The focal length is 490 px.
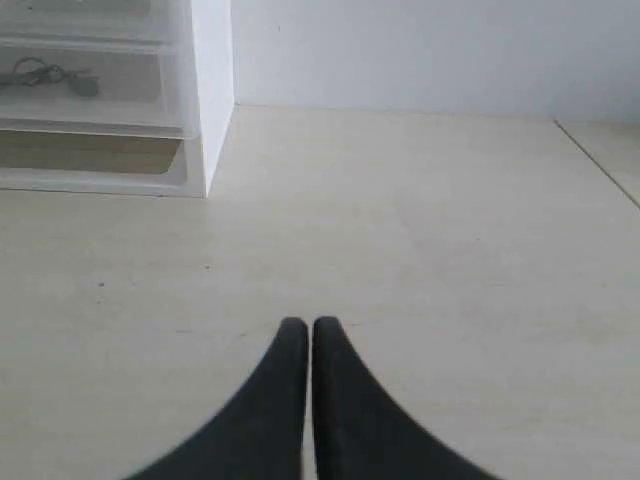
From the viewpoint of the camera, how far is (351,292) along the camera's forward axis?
0.363 metres

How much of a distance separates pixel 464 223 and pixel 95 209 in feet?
1.076

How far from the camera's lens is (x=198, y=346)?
1.026ft

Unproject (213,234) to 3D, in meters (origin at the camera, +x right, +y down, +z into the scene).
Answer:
(-0.088, 0.013, 0.413)

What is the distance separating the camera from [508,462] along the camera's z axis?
10.31 inches

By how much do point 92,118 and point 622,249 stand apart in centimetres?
46.2

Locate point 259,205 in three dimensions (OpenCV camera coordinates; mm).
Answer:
(-55, -13, 455)

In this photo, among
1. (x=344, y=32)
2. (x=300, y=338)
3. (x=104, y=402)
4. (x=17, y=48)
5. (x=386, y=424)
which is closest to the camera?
(x=386, y=424)

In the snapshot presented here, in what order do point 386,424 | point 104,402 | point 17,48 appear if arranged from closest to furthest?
point 386,424
point 104,402
point 17,48

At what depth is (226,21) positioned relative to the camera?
1.853ft

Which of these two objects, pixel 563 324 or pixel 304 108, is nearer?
pixel 563 324

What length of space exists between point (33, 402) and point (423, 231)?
310 mm

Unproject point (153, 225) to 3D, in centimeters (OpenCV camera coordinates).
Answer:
(-14.0, 0.5, 41.9)

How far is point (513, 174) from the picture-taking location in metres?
0.536

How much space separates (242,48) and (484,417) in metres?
0.507

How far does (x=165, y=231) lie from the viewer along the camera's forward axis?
0.413 m

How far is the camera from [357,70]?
636 mm

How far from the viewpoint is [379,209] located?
1.511 ft

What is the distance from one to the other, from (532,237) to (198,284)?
288 mm

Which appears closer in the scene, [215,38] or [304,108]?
[215,38]

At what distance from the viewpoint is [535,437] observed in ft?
0.902

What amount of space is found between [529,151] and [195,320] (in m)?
0.444

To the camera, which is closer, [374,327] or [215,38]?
[374,327]
